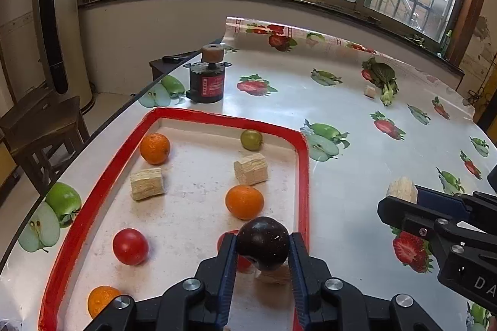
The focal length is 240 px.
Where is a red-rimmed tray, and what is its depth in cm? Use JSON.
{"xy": [79, 268], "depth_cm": 15.6}
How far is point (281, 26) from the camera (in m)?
0.471
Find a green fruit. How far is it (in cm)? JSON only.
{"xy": [62, 198], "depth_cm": 18.6}
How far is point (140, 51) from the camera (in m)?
1.345
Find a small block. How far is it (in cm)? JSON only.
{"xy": [251, 168], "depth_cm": 24.2}
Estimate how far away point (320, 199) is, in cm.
26.2
